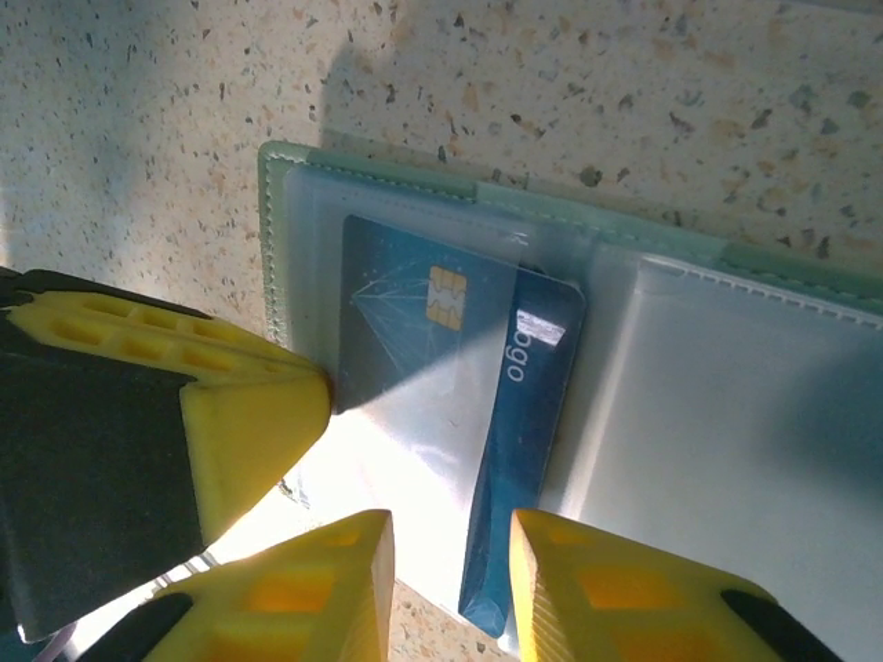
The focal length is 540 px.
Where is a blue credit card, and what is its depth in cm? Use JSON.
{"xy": [547, 311], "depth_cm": 9.2}
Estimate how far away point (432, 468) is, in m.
0.121
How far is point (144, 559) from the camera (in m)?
0.101
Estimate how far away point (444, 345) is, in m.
0.108
